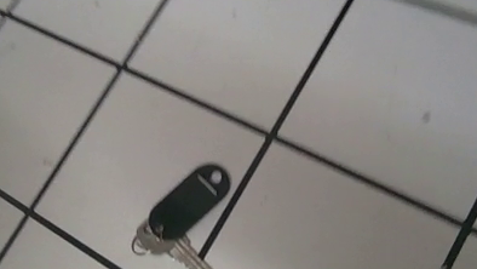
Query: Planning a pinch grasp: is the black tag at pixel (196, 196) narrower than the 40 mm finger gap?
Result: yes
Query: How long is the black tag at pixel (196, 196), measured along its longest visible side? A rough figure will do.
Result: 48 mm
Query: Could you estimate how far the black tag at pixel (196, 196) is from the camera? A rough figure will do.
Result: 248 mm
